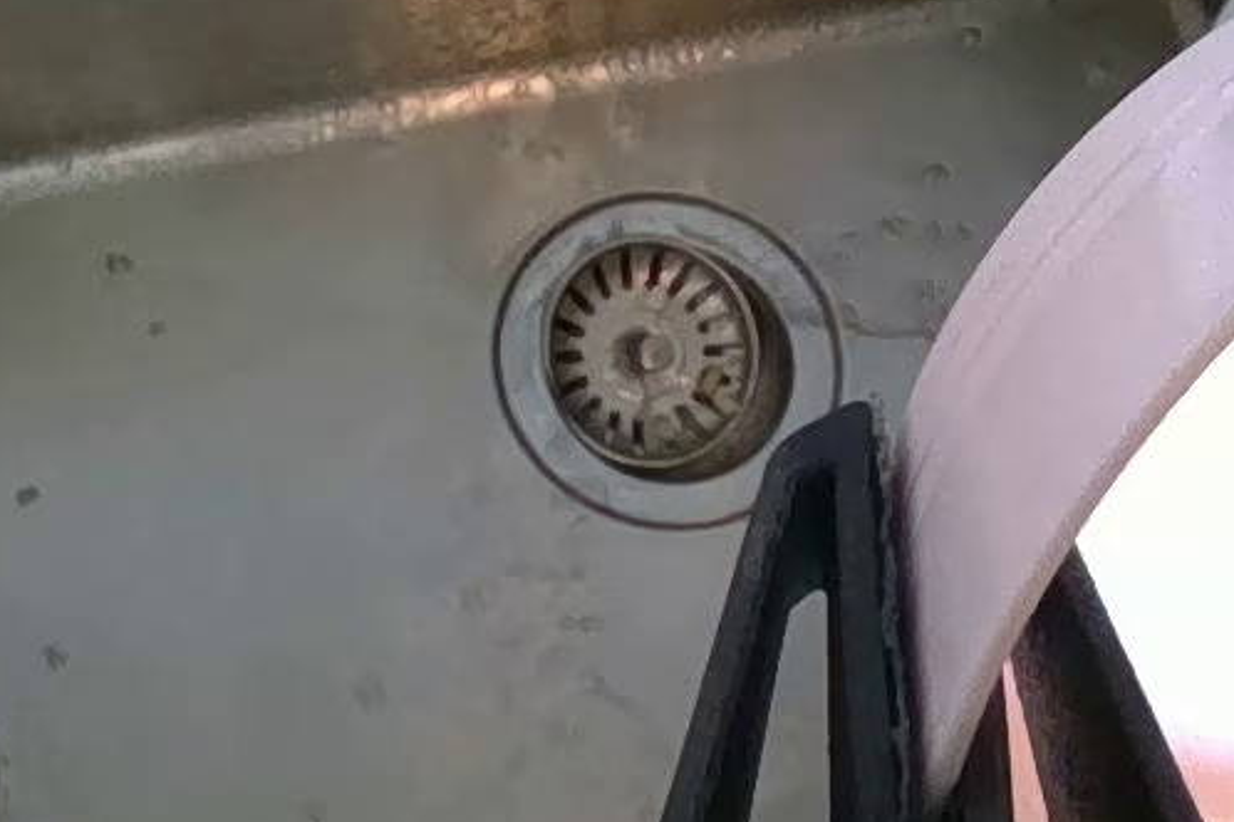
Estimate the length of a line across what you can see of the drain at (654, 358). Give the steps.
True size ≈ 11.7 cm
Opposite edges: (555, 480), (762, 227)
Size in the image = √((762 − 555)² + (480 − 227)²) = 327 px
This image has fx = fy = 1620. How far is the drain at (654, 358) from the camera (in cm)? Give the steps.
Depth = focal length × true size / size in the image = 1620 × 11.7 / 327 = 58.0 cm
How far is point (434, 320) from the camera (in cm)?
53.0
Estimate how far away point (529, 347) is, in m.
0.536
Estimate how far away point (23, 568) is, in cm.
48.5
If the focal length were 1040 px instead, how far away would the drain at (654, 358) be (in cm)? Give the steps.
Depth = focal length × true size / size in the image = 1040 × 11.7 / 327 = 37.2 cm
